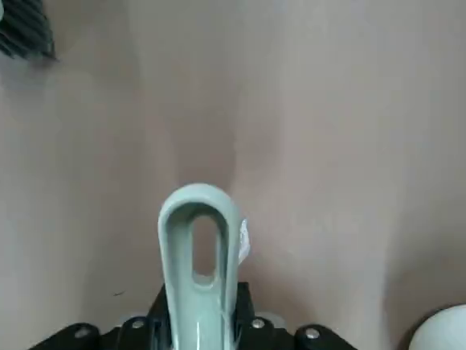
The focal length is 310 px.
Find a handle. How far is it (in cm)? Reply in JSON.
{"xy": [200, 301], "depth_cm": 15.3}
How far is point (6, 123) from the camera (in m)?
0.258
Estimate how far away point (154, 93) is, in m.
0.241
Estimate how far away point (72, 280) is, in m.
0.284
